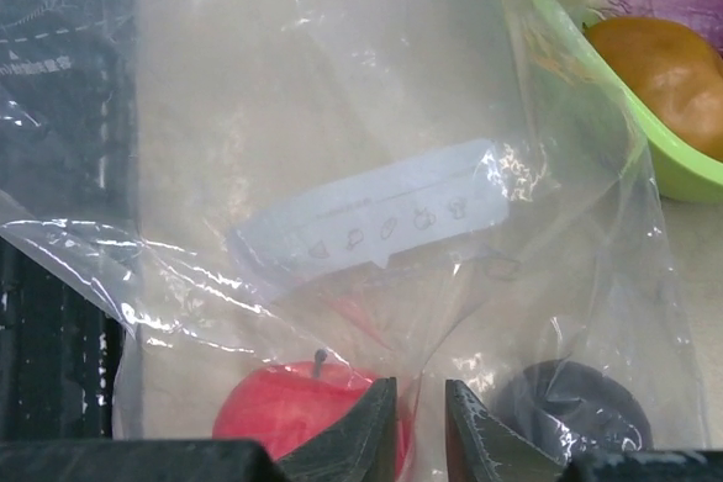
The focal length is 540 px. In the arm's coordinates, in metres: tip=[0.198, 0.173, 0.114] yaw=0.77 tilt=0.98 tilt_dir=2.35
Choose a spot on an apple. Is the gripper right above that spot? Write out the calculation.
Apple: pixel (294, 397)
Spot straight below the gripper: (423, 387)
Offset right in the picture ≈ -0.045 m
Offset up in the picture ≈ -0.004 m
Picture right, in the arm's axes = (cos(yaw), sin(yaw)) = (cos(0.77), sin(0.77)) = (0.718, 0.696)
Picture up, in the arm's axes = (-sin(yaw), cos(yaw)) = (-0.696, 0.718)
Move = offset right * picture right + offset up * picture up = -0.045 * (0.718, 0.696) + (-0.004) * (-0.696, 0.718) = (-0.030, -0.034) m
Goal = tip + move = (0.198, 0.173) + (-0.030, -0.034) = (0.168, 0.139) m
Length of the move = sqrt((-0.030)^2 + (-0.034)^2) = 0.045 m
Lined up (within 0.02 m)? 0.045 >= 0.02, so no
